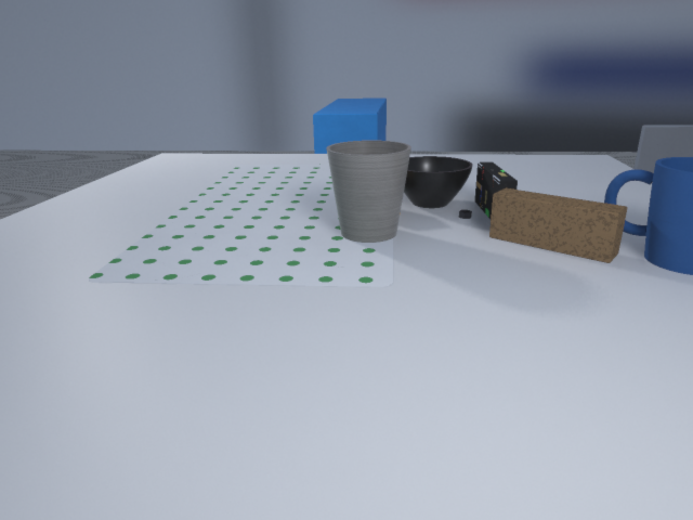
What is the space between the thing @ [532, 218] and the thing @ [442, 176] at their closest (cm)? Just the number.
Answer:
7.1
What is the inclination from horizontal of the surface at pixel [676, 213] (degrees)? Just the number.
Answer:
86
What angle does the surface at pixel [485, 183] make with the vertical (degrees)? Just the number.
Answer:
0
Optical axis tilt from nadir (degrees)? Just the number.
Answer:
68
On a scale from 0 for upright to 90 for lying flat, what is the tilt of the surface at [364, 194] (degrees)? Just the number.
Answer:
8
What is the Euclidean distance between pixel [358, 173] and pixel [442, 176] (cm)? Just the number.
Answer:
13.6
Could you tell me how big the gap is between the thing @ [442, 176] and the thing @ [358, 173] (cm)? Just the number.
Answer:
4.8
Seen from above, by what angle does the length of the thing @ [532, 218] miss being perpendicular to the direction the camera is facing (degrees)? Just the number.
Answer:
40
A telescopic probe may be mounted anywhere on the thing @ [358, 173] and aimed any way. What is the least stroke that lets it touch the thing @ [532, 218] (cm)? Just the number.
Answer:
8.5
